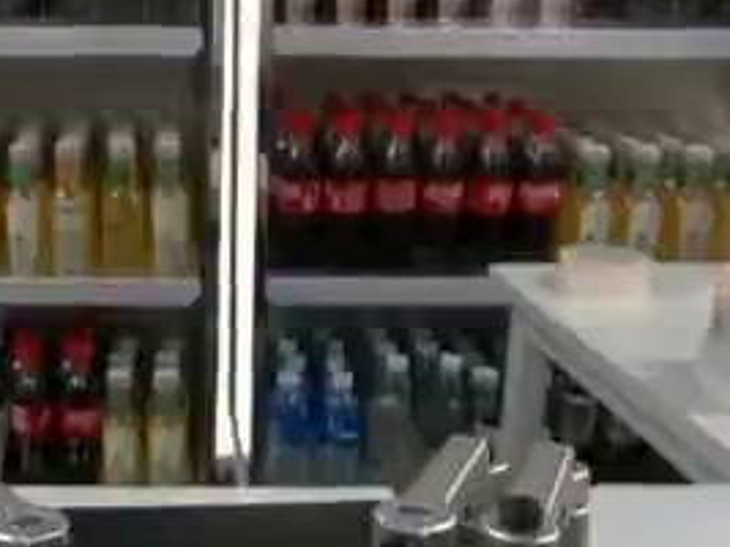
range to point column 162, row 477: 1.35 metres
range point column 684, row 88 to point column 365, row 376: 0.83 metres
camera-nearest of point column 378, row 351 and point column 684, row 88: point column 378, row 351
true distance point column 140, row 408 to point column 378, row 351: 0.38 metres
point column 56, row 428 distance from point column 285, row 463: 0.35 metres
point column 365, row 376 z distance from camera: 1.43 metres
